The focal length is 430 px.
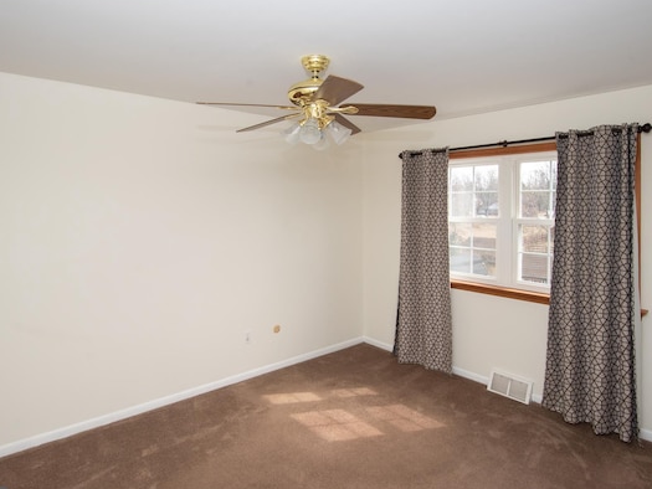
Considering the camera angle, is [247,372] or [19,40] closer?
[19,40]

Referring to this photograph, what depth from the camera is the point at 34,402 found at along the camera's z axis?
107 inches

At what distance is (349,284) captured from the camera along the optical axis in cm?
461

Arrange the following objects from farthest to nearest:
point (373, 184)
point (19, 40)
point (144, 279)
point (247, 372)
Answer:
point (373, 184) > point (247, 372) > point (144, 279) > point (19, 40)

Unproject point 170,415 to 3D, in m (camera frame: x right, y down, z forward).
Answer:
(-1.15, 1.26, 3.13)

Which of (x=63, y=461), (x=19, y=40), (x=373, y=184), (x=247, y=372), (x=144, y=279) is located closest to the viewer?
(x=19, y=40)

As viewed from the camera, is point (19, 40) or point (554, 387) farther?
point (554, 387)

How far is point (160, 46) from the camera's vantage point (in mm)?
2091

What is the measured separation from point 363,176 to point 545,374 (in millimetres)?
2518

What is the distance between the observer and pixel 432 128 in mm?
3950

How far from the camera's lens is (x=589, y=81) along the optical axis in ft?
8.86

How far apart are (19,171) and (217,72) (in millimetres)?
1364

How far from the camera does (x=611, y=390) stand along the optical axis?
114 inches

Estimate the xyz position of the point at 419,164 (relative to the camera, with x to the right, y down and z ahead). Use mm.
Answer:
(849, -732, 3951)

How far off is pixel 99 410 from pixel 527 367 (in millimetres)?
3252

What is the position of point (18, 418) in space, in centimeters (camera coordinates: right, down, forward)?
(-194, 110, 265)

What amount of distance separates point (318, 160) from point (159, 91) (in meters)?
1.70

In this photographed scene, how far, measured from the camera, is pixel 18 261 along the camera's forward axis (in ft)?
8.55

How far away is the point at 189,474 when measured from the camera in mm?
2452

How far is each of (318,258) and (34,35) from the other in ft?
9.39

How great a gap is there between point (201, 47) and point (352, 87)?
881mm

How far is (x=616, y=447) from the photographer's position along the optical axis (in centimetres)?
274

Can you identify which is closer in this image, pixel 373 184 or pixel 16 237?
pixel 16 237
